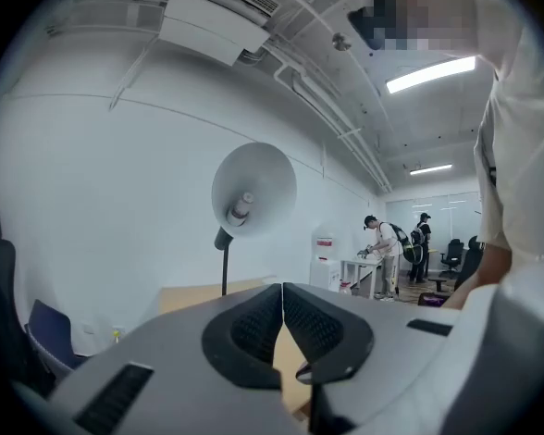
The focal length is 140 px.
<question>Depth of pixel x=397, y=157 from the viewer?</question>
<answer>327.9 cm</answer>
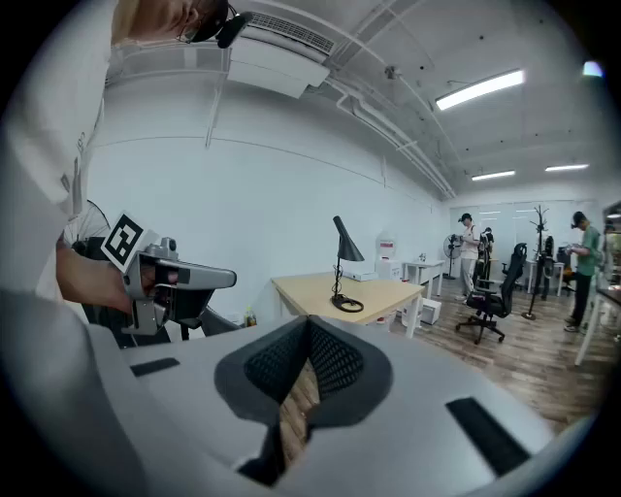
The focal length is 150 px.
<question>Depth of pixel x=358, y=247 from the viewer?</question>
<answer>204.5 cm</answer>
